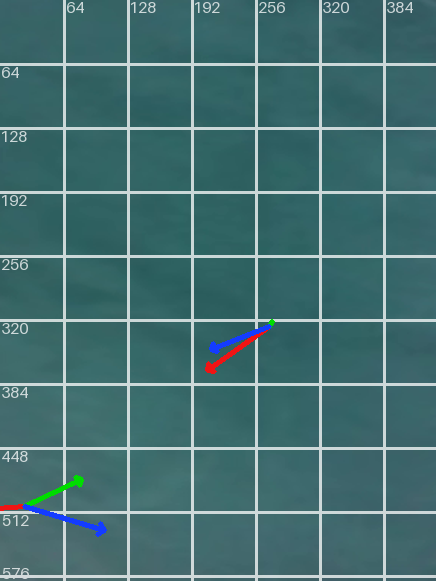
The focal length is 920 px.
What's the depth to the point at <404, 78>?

10.6 in

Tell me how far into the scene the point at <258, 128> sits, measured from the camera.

11.4 in

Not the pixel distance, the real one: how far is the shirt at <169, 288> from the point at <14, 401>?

3.8 in

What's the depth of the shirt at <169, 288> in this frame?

13.0 in

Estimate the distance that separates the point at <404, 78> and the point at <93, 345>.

6.2 in

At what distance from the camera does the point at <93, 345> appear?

13.9 in

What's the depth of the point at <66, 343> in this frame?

14.1 in

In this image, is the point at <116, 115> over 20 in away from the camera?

no

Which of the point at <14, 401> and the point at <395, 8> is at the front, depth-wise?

the point at <395, 8>

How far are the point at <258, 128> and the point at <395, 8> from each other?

2.2 in

